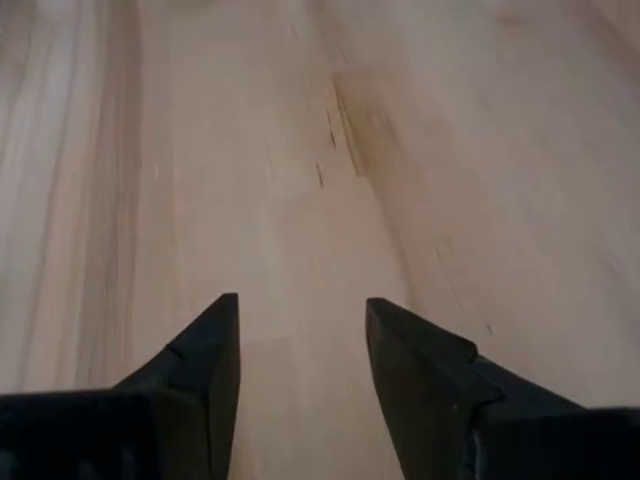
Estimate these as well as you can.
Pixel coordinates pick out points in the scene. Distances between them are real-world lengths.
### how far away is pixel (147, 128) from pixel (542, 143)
Approximately 20.0 cm.

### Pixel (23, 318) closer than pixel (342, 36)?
Yes.

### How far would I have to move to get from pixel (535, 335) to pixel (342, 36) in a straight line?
Somewhere around 18.9 cm.

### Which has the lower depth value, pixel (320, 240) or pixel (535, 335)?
It's pixel (535, 335).

